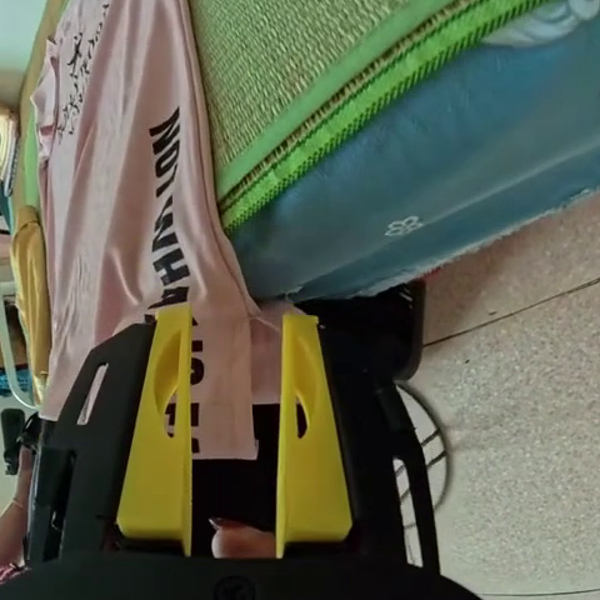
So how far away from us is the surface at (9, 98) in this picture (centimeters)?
94.7 centimeters.

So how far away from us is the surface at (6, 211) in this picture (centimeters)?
123.3 centimeters.

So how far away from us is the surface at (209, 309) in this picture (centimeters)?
21.5 centimeters.

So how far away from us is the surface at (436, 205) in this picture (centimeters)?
21.0 centimeters.

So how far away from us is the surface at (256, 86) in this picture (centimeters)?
19.1 centimeters.

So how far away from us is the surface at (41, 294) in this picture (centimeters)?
68.6 centimeters.

